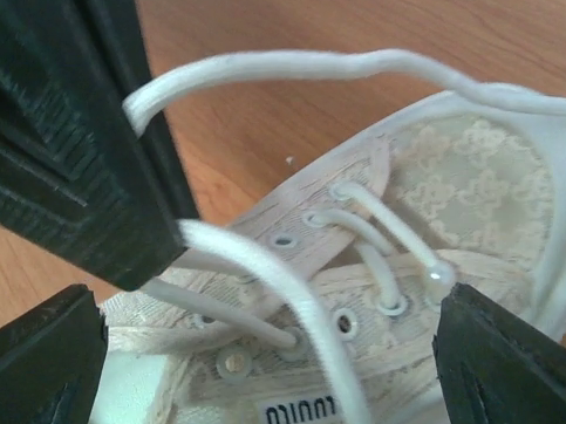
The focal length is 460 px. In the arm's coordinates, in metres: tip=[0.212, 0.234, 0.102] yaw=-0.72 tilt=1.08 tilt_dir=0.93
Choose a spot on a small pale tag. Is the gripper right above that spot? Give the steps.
Small pale tag: at (311, 411)
Spot straight below the gripper: (268, 310)
Error right in the image ≈ 0.005 m
Error up in the image ≈ -0.014 m
Image right, in the arm's axes = (cos(yaw), sin(yaw)) = (cos(-0.72), sin(-0.72)) = (0.752, -0.659)
Image up, in the arm's axes = (-sin(yaw), cos(yaw)) = (0.659, 0.752)
Move = error right · image right + error up · image up = 0.005 · (0.752, -0.659) + (-0.014) · (0.659, 0.752) = (-0.005, -0.014) m
Target = tip + move = (0.212, 0.234) + (-0.005, -0.014) = (0.207, 0.220) m
Length of the move = √((-0.005)² + (-0.014)²) = 0.015 m
Lined up (within 0.02 m)? 0.015 < 0.02, so yes
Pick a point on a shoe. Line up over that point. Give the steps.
Shoe: at (492, 178)
Spot straight below the gripper: (268, 310)
Error right in the image ≈ 0.069 m
Error up in the image ≈ 0.055 m
Image right, in the arm's axes = (cos(yaw), sin(yaw)) = (cos(-0.72), sin(-0.72)) = (0.752, -0.659)
Image up, in the arm's axes = (-sin(yaw), cos(yaw)) = (0.659, 0.752)
Move = error right · image right + error up · image up = 0.069 · (0.752, -0.659) + 0.055 · (0.659, 0.752) = (0.088, -0.004) m
Target = tip + move = (0.212, 0.234) + (0.088, -0.004) = (0.300, 0.230) m
Length of the move = √(0.088² + (-0.004)²) = 0.088 m
Lined up to begin with (within 0.02 m)? 0.088 ≥ 0.02, so no
